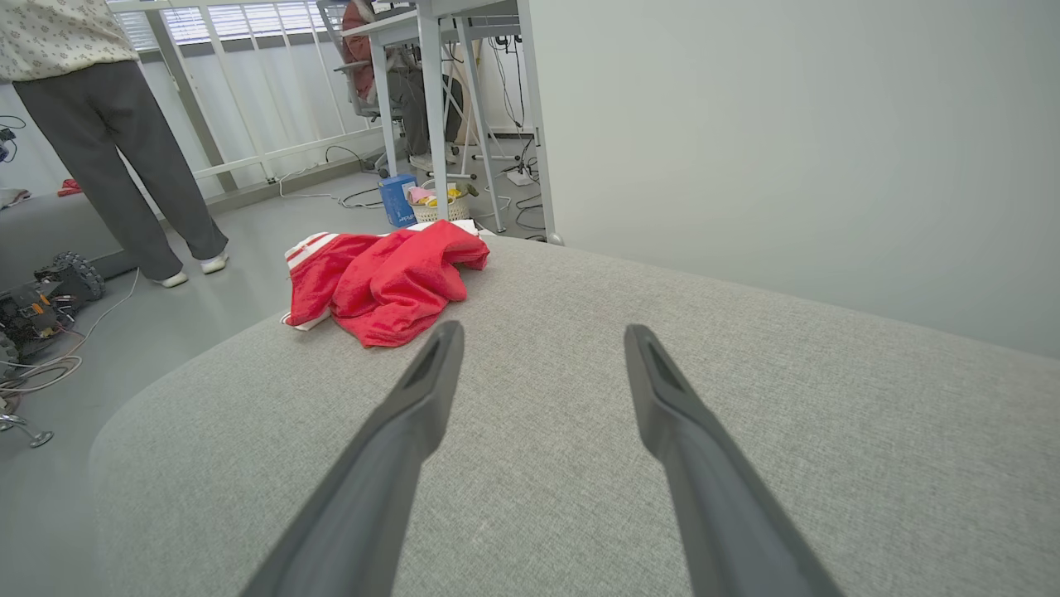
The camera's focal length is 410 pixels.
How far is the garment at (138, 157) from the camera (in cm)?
126.9
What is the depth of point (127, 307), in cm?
150.0
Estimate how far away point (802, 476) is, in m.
0.197
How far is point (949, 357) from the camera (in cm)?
25.3
